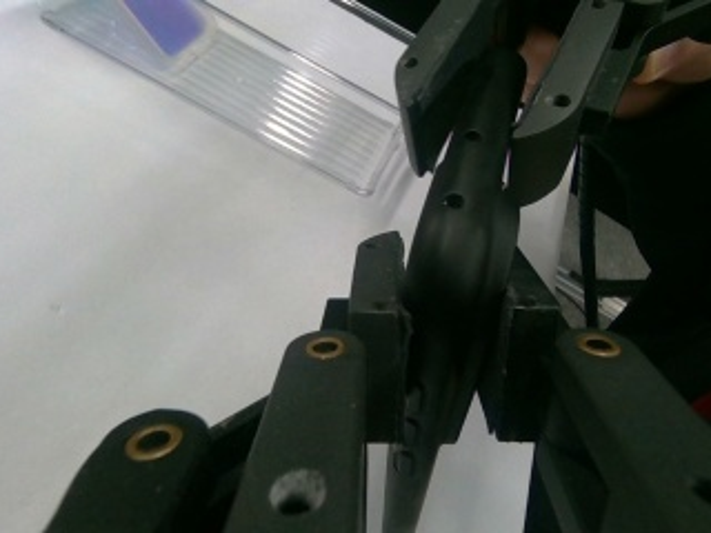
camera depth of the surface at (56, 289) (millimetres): 232
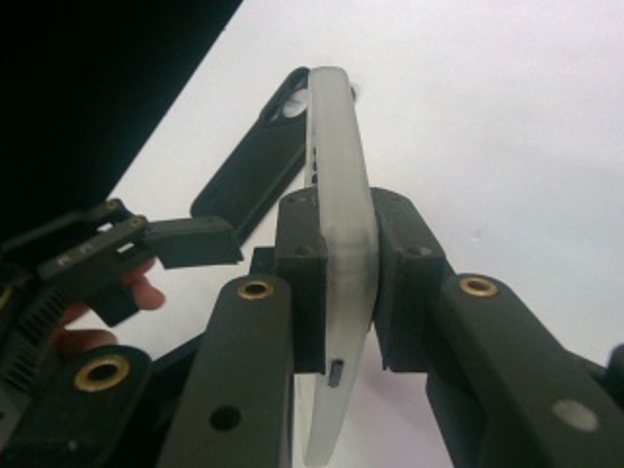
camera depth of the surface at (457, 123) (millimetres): 271
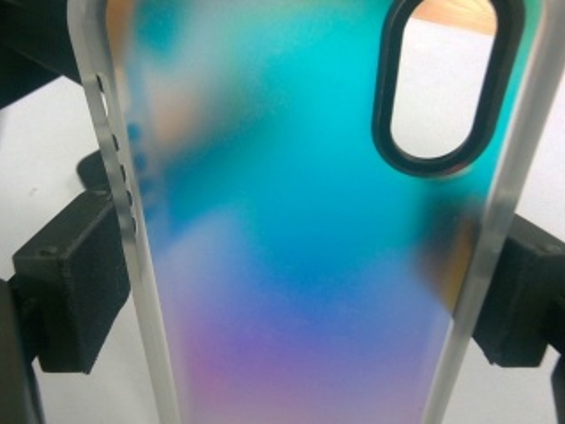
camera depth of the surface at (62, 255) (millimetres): 66
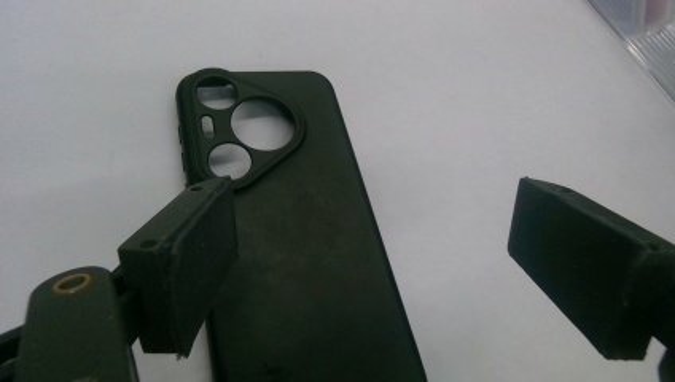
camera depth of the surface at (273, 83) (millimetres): 174
